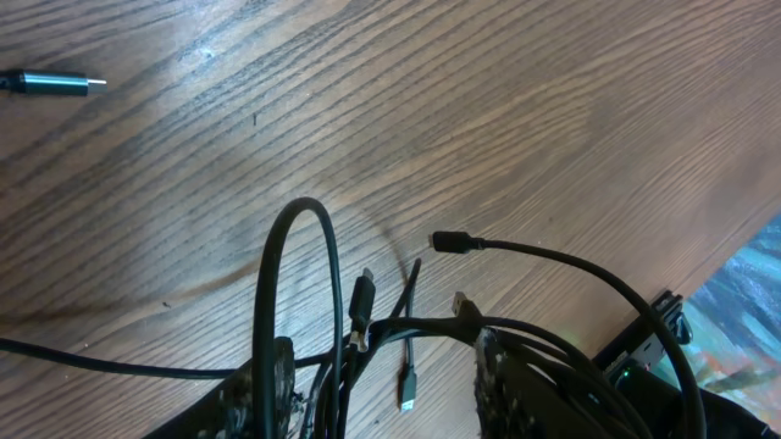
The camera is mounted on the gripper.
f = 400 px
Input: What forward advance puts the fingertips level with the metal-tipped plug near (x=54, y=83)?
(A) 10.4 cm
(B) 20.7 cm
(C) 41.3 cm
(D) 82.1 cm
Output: A
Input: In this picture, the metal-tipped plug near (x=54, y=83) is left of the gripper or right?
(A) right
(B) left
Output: B
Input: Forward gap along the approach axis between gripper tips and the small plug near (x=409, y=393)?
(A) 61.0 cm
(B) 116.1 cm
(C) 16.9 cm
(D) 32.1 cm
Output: C
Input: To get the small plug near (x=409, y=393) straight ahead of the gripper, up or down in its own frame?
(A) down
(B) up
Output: A
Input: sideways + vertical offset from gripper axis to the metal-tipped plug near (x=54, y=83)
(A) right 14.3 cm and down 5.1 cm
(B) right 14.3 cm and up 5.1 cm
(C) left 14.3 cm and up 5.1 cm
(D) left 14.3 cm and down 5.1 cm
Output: C
